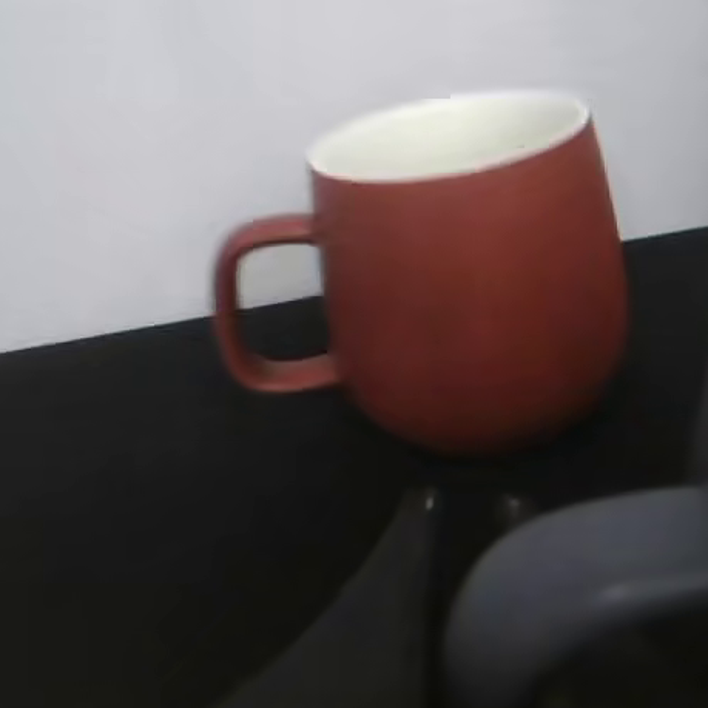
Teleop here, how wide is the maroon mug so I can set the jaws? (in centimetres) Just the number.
12
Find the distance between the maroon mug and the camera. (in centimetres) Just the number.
18
